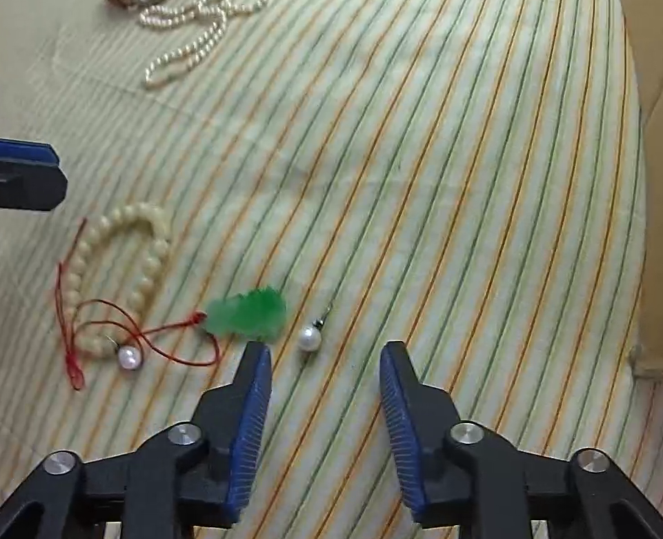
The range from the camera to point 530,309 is 5.0 inches.
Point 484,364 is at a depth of 5.0 inches.
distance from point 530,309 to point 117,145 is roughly 7.4 inches
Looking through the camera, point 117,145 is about 7.0 inches away.
